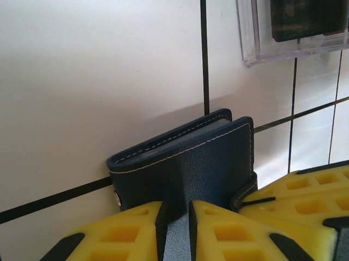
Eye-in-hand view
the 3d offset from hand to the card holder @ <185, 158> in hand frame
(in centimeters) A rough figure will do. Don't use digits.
Zero centimetres right, then two centimetres up, then one centimetre forward
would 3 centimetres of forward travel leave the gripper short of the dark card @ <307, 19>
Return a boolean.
True
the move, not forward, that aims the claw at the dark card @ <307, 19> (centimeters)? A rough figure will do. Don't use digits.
Seven centimetres right, then eight centimetres up
